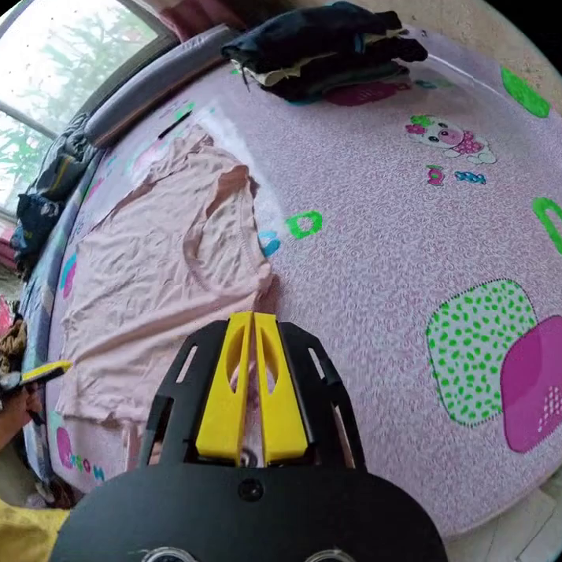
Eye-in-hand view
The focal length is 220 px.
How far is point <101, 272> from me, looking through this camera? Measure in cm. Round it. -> 55
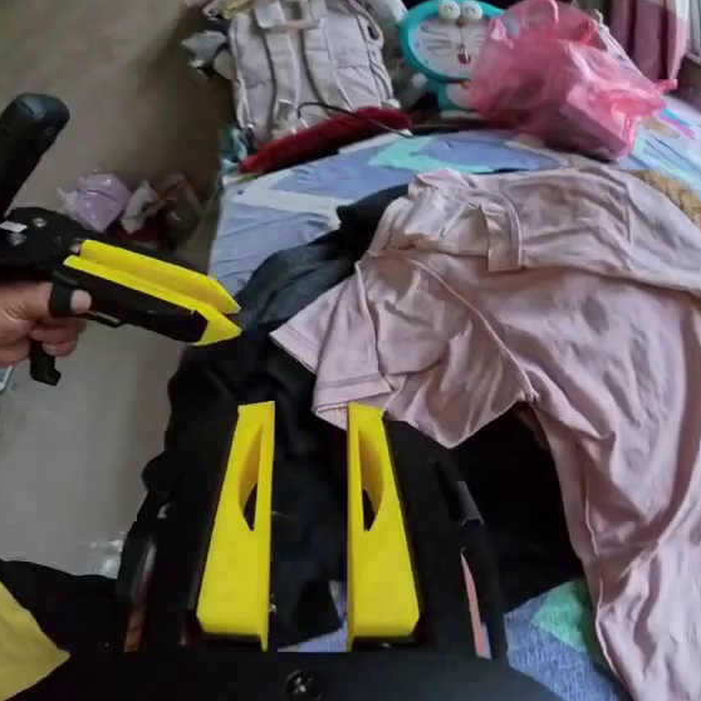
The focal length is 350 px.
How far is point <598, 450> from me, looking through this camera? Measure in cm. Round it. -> 20
